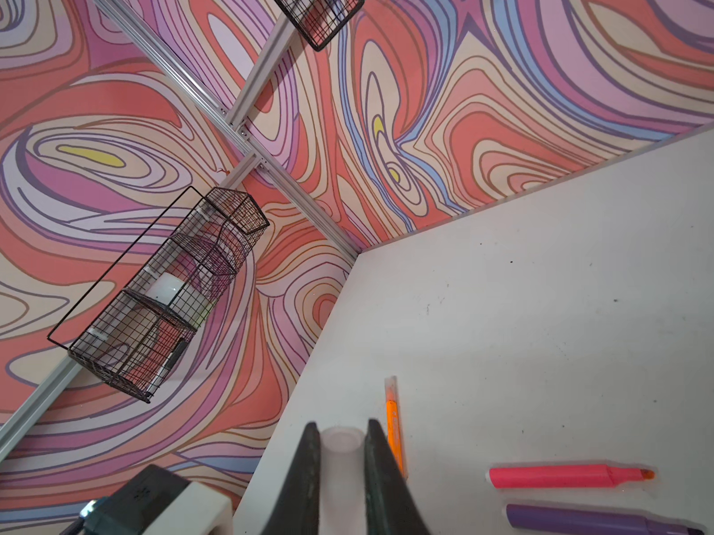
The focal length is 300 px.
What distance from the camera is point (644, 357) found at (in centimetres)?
28.7

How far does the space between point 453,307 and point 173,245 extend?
21.39 inches

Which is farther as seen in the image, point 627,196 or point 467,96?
point 467,96

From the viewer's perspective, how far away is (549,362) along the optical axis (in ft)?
1.109

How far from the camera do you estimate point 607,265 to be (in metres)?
0.361

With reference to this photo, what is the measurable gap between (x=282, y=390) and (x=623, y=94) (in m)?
0.779

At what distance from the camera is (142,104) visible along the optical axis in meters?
0.618

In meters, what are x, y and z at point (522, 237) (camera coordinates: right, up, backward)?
(0.251, 0.042, -0.474)

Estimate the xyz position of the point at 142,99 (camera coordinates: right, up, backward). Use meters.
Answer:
(-0.466, 0.342, -0.619)

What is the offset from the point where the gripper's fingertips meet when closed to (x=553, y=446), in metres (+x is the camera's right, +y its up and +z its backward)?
(0.187, -0.105, -0.195)

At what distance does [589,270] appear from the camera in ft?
1.217

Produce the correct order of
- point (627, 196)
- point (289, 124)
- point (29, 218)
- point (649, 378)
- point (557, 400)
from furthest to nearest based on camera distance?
point (289, 124) → point (29, 218) → point (627, 196) → point (557, 400) → point (649, 378)

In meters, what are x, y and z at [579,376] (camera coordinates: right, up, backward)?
(0.218, -0.101, -0.311)

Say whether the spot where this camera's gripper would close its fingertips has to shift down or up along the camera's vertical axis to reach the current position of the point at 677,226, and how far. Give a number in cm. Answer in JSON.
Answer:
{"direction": "up", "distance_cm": 9.0}

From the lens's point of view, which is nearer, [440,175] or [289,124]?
[440,175]

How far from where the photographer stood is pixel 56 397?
17.41 inches

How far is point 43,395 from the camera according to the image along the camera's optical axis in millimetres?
434

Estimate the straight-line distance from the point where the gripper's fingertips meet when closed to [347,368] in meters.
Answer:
0.497

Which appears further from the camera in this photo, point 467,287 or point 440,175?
point 440,175

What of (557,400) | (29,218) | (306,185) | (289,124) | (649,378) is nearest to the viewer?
(649,378)

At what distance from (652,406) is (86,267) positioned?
78.1 centimetres

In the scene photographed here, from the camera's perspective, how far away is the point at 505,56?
0.442m

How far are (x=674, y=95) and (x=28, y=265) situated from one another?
0.967 m

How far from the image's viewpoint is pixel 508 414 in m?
0.333

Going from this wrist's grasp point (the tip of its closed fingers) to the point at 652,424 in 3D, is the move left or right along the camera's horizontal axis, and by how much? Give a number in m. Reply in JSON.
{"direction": "right", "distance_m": 0.243}

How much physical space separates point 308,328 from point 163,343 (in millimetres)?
331

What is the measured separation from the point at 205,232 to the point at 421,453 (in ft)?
1.833
